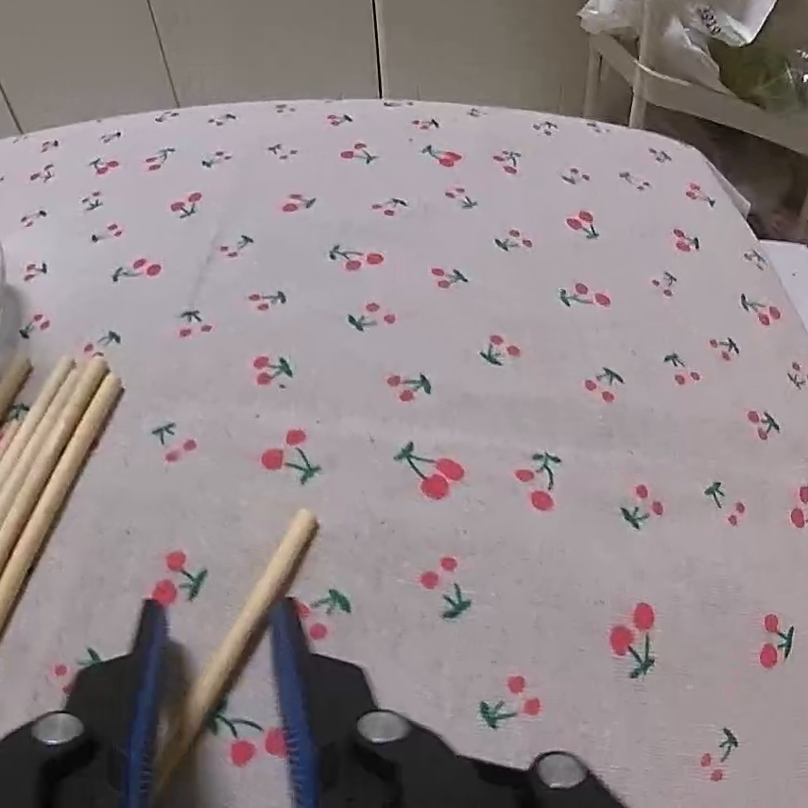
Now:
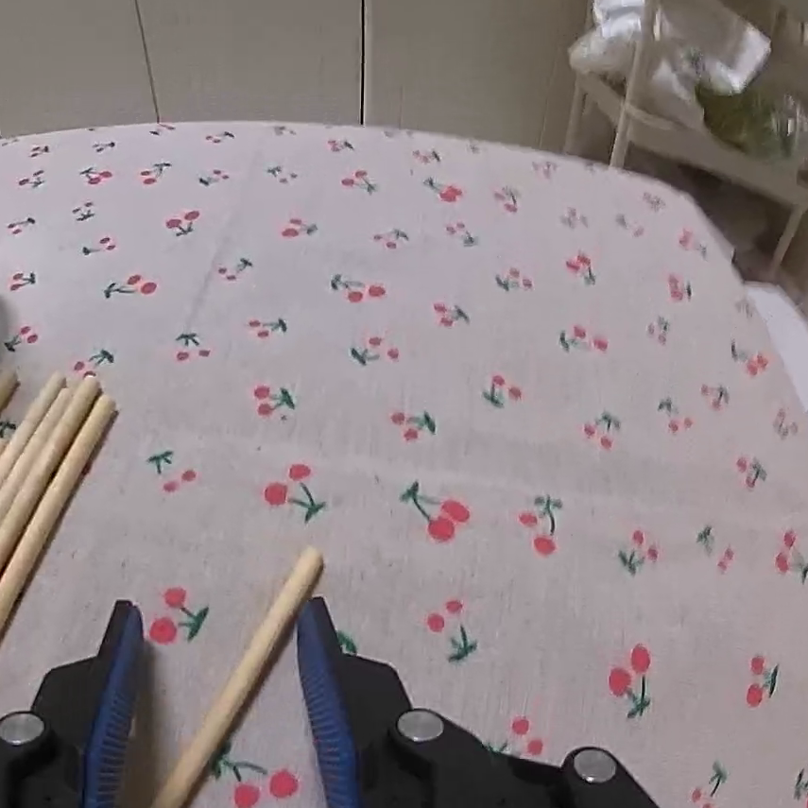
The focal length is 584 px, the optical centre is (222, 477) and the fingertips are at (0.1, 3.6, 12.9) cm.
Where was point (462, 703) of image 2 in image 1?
[455, 660]
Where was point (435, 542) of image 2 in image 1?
[428, 501]
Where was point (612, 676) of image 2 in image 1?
[614, 634]
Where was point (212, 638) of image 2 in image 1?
[209, 599]
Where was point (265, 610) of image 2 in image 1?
[259, 572]
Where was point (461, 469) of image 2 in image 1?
[457, 428]
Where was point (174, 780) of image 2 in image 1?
[172, 736]
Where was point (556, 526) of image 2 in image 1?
[554, 482]
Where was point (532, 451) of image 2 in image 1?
[530, 408]
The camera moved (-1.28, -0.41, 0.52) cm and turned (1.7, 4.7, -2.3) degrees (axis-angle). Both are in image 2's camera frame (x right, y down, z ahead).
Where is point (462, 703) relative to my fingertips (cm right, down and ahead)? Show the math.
Match in image 1: (455, 660)
Lens distortion: too large to triangulate
Depth ≈ 11.4 cm
Right of the camera ≈ 5.3 cm
Down from the camera ≈ 5.0 cm
Offset = (right, down, depth) − fingertips = (5.3, 5.0, 11.4) − (0.1, 3.6, 12.9) = (5.2, 1.4, -1.5) cm
Is that point where the fingertips would close? no
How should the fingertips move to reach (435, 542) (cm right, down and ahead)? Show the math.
Match in image 1: (428, 501)
Lens distortion: small
With the camera's turn undone = (428, 501) rotated by (-1.7, -4.7, 2.3) degrees = (374, 525)
Shift in x = 374 − 435 = -61 px
Pixels from centre = 374 − 222 = 152 px
Depth = (focal length × move right − pixels from centre × move ahead) / shift = (584 × (-1.28) − 152 × 0.52) / (-61) = (-747.52 − 79.04) / (-61) = -826.56 / (-61) = 13.6 cm
Right of the camera ≈ 5.2 cm
Down from the camera ≈ 1.6 cm
Offset = (right, down, depth) − fingertips = (5.2, 1.6, 13.6) − (0.1, 3.6, 12.9) = (5.1, -2.0, 0.7) cm
Is that point where the fingertips would close? no
